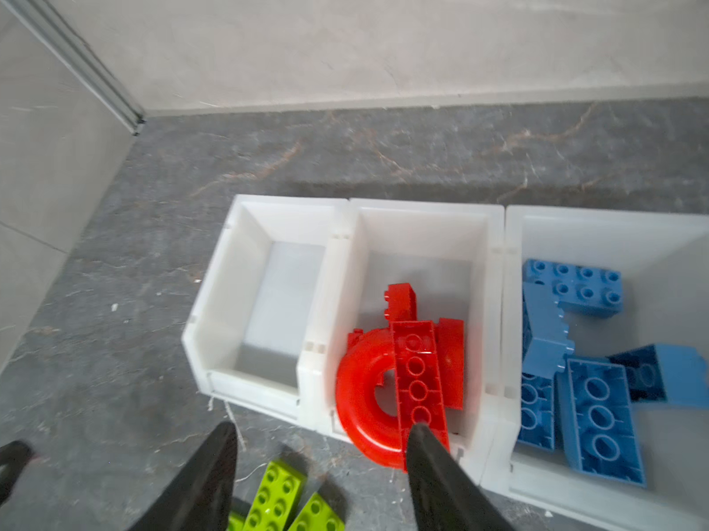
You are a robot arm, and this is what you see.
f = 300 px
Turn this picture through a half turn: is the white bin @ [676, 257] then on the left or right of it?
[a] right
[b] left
b
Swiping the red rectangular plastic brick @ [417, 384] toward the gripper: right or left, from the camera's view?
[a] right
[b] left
b
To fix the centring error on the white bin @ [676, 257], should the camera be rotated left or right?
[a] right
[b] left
a
